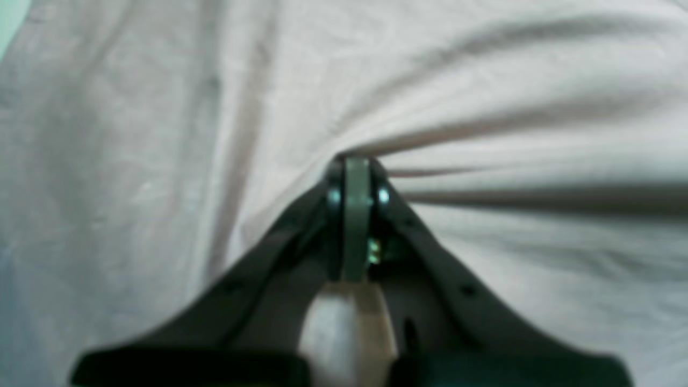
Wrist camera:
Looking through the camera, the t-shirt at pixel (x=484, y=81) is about 11.6 cm away.
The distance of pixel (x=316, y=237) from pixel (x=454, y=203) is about 5.9 cm.
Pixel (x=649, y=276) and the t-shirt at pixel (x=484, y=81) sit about 10.2 cm from each other.
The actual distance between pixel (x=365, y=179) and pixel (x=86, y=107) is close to 12.0 cm.
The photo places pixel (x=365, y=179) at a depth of 10.0 cm.
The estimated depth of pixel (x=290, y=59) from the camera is 12.0 cm.
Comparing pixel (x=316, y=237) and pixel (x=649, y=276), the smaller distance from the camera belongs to pixel (x=316, y=237).
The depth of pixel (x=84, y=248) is 11.9 cm.
